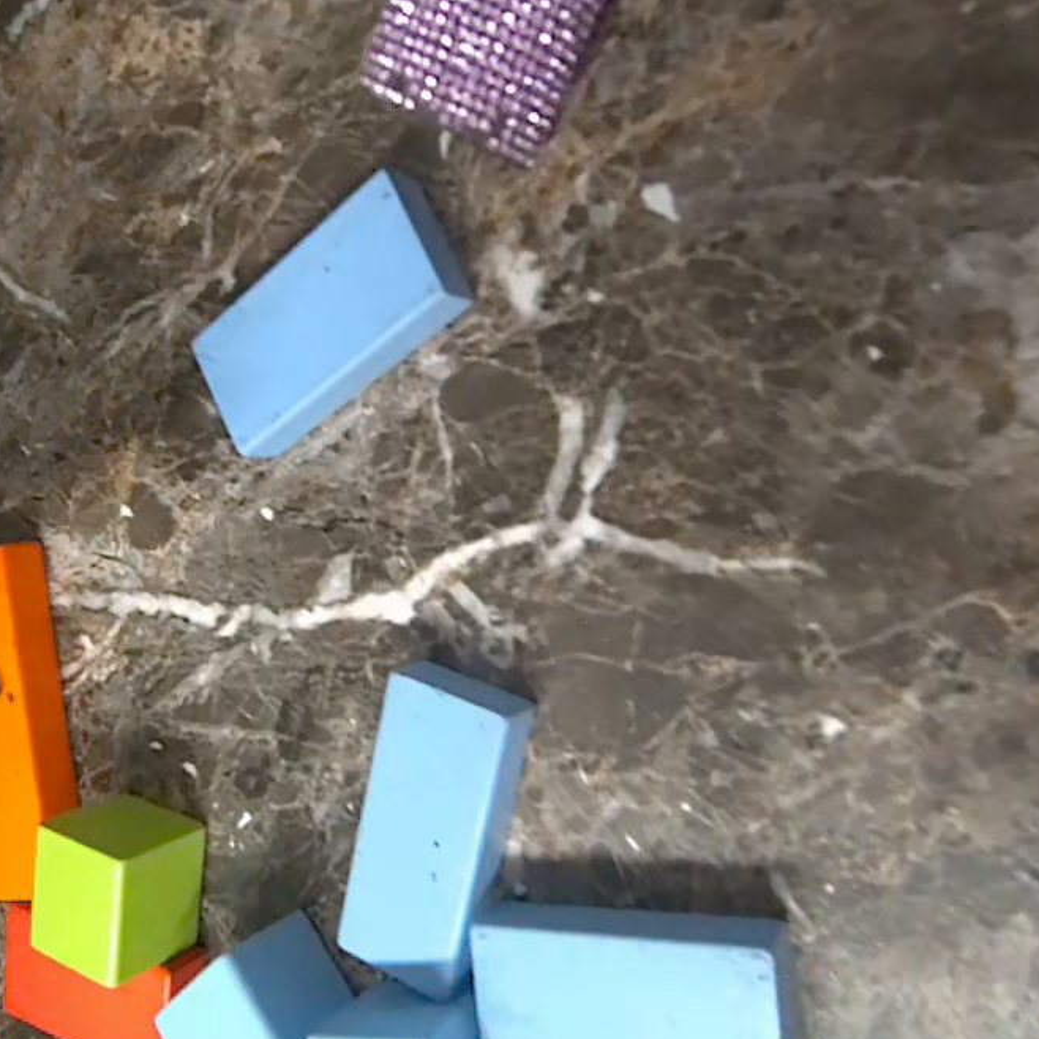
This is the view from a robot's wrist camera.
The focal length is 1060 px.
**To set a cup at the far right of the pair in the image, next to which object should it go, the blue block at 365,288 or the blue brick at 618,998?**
the blue brick

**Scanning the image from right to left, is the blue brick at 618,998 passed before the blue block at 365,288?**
yes

